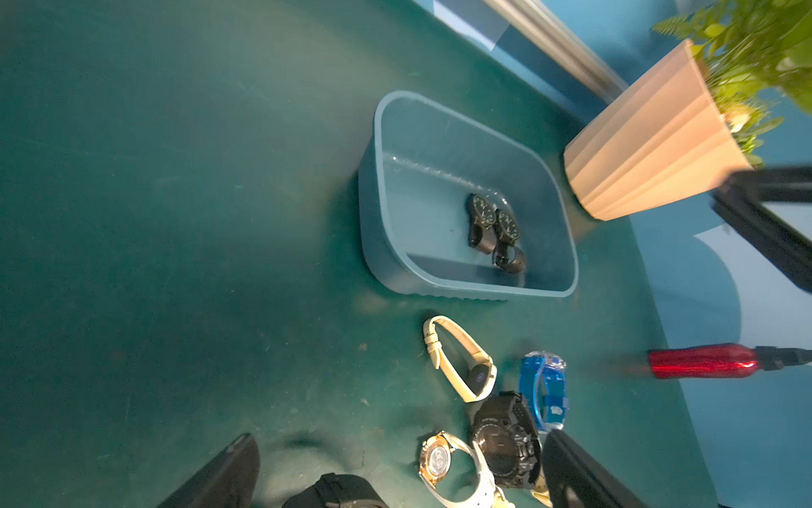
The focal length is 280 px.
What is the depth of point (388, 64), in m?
0.332
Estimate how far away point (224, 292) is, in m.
0.189
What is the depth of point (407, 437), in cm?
22.7
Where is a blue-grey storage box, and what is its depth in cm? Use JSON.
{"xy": [435, 157], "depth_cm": 30.8}
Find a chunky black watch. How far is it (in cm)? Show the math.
Location: (508, 256)
Edges: (510, 213), (510, 272)
Span in pixels = 272 - 213 = 59 px
Physical span ≈ 7.3 cm
Distance from the camera = focal length · physical span / span in pixels = 280 · 7.3 / 59 = 34.6 cm
